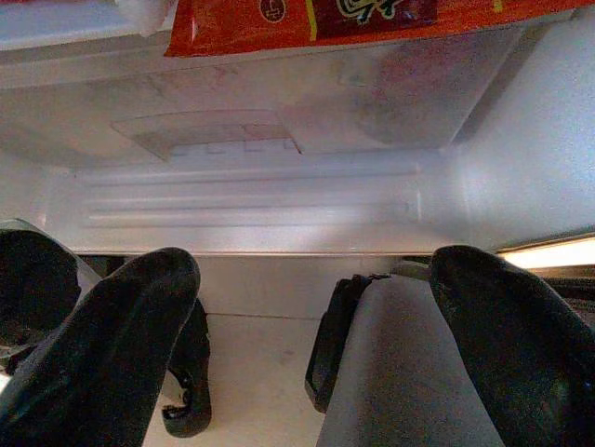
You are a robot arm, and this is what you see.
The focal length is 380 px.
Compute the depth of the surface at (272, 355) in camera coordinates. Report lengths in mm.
551 millimeters from the camera.
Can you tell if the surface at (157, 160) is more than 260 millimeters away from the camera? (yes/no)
Yes
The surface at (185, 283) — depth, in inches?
About 3.7 inches from the camera.
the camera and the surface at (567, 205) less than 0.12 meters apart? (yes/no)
No
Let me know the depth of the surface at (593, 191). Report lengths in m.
About 0.196 meters from the camera.
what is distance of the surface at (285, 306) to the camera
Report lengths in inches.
21.9 inches, roughly.
